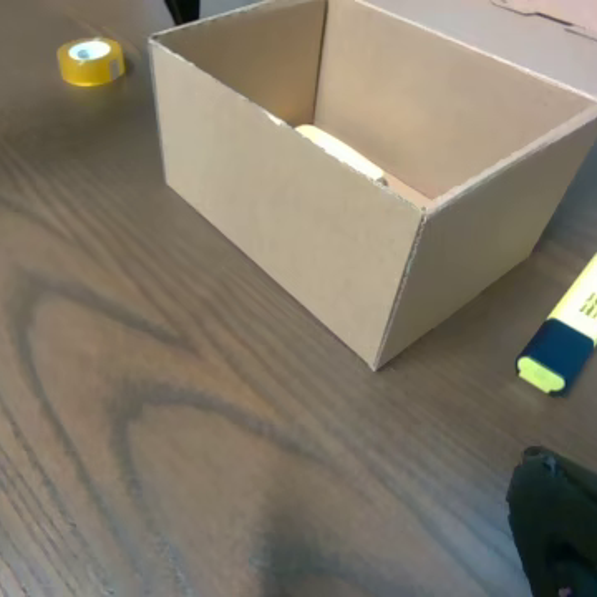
What's the actual width across the yellow tape roll, in centimeters?

5.5 centimeters

Do you think the lid located at (549, 40) or the yellow highlighter is closer to the camera?

The yellow highlighter

